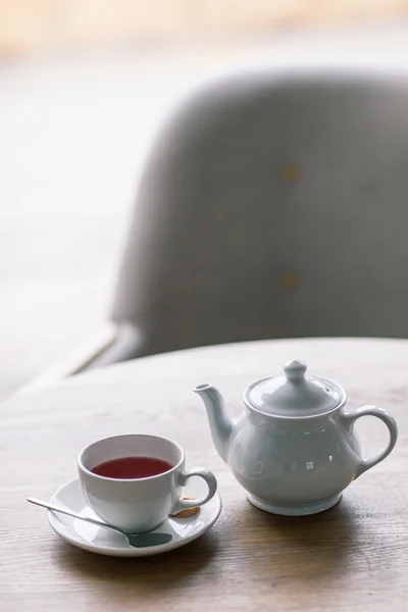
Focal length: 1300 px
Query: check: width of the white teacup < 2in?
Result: Nope.
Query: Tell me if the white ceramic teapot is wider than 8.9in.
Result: Nope.
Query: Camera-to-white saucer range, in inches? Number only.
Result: 44.6
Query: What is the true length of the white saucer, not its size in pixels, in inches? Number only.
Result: 5.7
